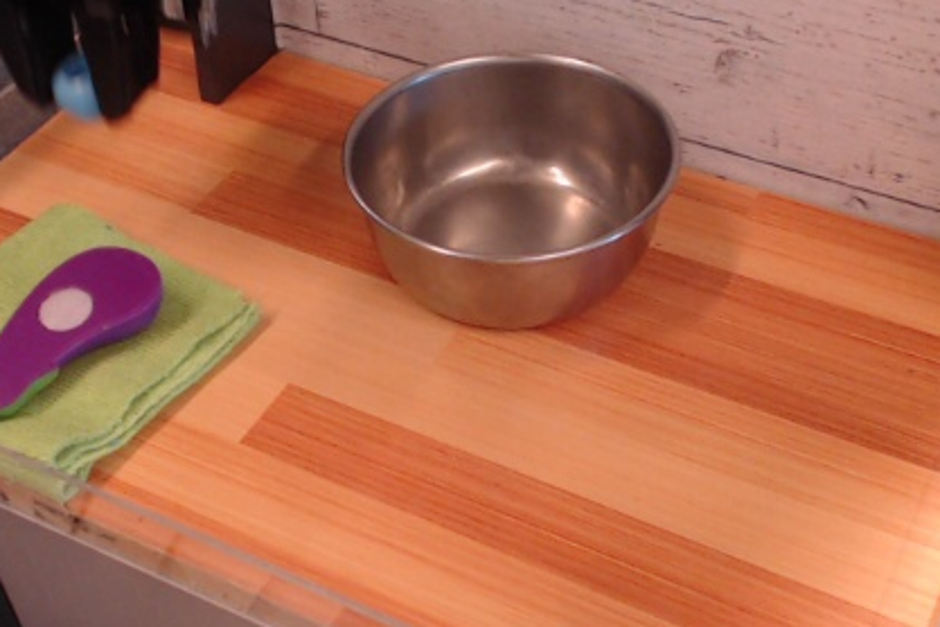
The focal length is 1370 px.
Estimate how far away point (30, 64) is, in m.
0.468
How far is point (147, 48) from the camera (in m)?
0.474
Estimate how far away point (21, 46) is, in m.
0.461
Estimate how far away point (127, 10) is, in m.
0.438
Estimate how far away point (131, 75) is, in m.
0.455
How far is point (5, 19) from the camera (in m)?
0.453
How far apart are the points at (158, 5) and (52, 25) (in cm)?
5.7
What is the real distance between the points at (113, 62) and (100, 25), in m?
0.014
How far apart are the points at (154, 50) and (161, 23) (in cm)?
3.2
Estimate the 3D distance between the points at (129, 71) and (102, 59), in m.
0.009
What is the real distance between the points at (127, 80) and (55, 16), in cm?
4.4
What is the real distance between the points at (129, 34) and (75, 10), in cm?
2.5
